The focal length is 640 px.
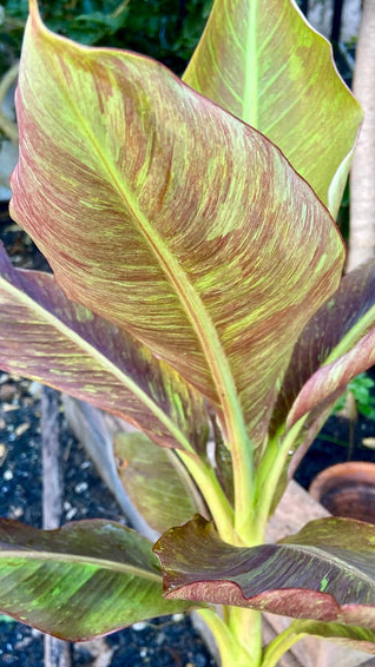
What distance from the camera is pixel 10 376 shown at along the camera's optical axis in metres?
2.51

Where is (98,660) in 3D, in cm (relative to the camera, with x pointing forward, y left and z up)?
(141, 20, -74)

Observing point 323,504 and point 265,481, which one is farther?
point 323,504

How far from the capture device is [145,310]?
0.56 meters

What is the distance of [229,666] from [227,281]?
494 millimetres

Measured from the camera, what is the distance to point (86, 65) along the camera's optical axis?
37cm

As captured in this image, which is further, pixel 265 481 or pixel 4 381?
pixel 4 381

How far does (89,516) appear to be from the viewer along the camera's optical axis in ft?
5.76

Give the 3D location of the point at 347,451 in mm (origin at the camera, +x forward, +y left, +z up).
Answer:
(1760, -442, -329)

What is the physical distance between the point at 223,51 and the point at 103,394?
440mm

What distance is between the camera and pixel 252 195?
441 millimetres

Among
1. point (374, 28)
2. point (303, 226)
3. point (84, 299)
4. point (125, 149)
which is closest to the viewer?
point (125, 149)

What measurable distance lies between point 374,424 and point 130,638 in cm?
91

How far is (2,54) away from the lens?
8.94ft

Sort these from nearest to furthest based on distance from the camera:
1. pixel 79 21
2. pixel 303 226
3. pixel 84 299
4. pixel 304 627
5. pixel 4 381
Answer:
pixel 303 226
pixel 84 299
pixel 304 627
pixel 79 21
pixel 4 381

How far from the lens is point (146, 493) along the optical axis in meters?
0.99

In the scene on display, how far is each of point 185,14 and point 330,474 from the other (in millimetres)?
1455

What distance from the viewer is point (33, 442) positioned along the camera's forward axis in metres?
2.11

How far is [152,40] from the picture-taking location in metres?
2.13

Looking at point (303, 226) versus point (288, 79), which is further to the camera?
point (288, 79)

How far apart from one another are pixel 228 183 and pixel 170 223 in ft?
0.16

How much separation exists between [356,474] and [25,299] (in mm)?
980

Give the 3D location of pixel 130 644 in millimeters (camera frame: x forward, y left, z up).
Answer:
(1445, 133, -722)
